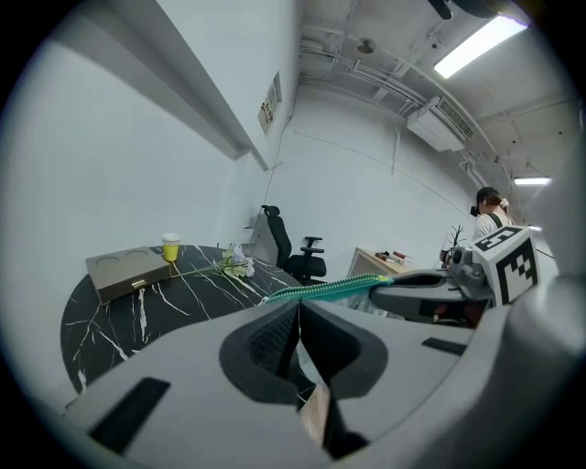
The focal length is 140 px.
[request] Tell me which of pixel 333,179 and pixel 241,282 sits nearer to the lens.
[reply] Out of pixel 333,179 and pixel 241,282, closest to the camera is pixel 241,282.
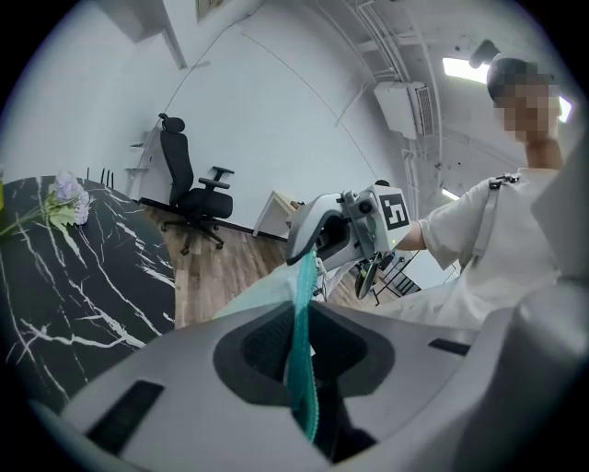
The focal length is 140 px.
[request] Tell me which of pixel 254,279 and pixel 283,239 sits nearer to the lens.
[reply] Out of pixel 254,279 and pixel 283,239, closest to the camera is pixel 254,279.
